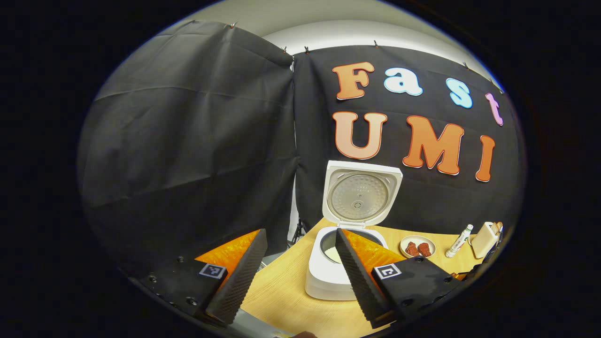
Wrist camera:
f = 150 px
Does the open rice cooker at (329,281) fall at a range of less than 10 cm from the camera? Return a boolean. false
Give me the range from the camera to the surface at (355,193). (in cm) 45.1
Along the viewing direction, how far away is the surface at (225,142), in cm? 58.9
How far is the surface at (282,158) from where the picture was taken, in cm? 101.9
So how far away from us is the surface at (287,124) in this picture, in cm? 101.2
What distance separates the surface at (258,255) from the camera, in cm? 11.2
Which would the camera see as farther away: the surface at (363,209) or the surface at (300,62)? surface at (300,62)
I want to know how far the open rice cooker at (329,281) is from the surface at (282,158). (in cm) 88.5
